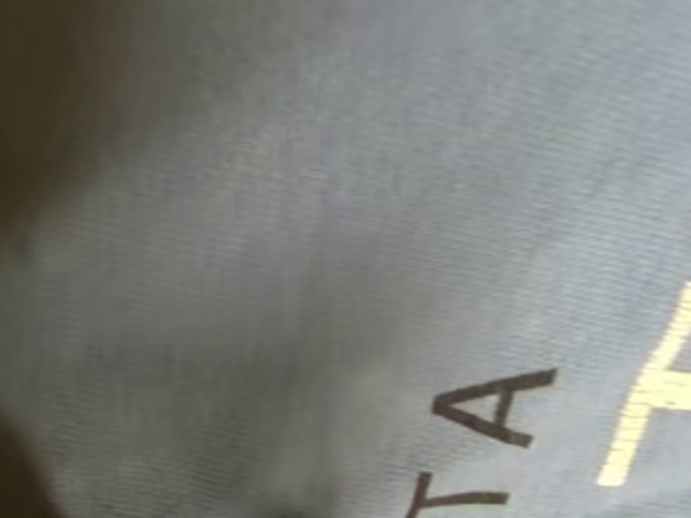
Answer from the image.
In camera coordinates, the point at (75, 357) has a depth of 7.4 cm.
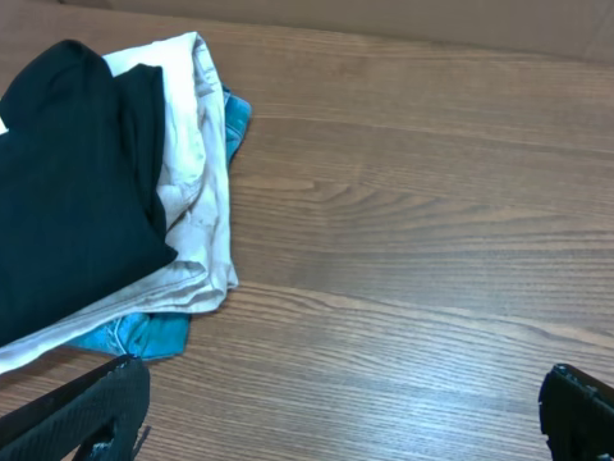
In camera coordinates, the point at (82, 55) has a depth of 35.9 cm.
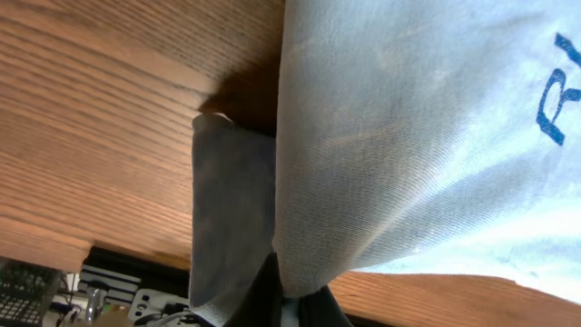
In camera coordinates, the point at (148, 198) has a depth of 23.2 cm.
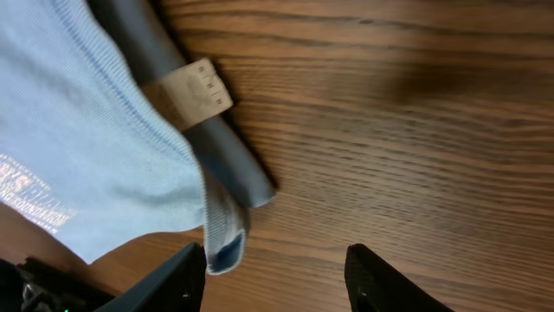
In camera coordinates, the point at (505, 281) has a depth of 13.9 cm.
